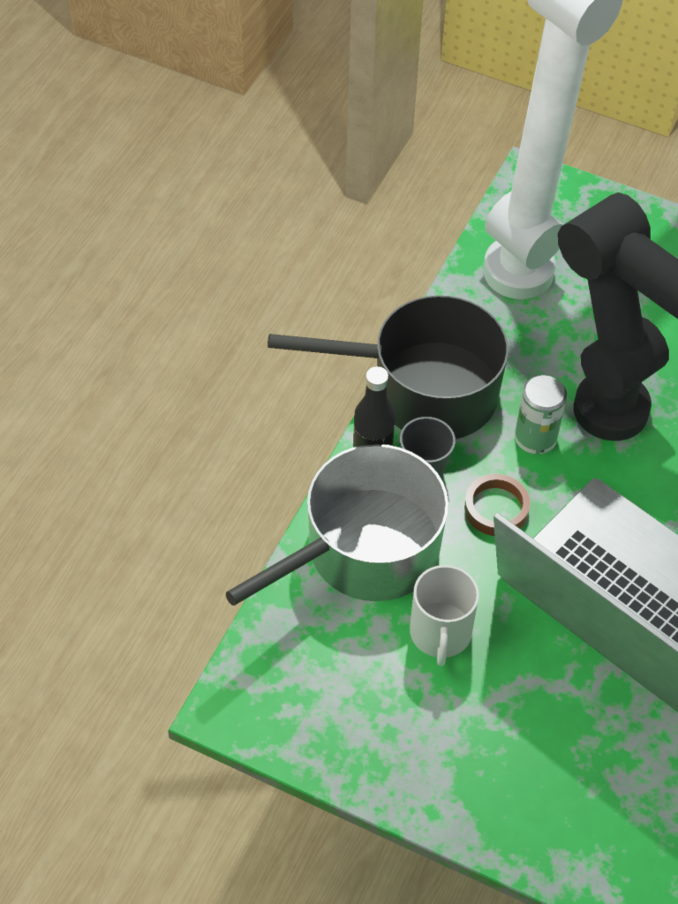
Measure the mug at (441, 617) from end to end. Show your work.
Physical span: about 13.1 cm
Opposite edges: (435, 656), (450, 566)
Span in pixels = sqrt((450 - 435)^2 + (656 - 566)^2) = 91 px
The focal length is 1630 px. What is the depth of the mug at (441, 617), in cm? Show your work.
Distance = focal length * physical span / span in pixels = 1630 * 13.1 / 91 = 234.6 cm
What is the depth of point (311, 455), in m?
3.33
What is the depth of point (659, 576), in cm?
237.9
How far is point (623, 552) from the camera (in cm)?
240.2
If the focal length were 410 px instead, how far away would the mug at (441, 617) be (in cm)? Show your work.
Distance = focal length * physical span / span in pixels = 410 * 13.1 / 91 = 59.0 cm
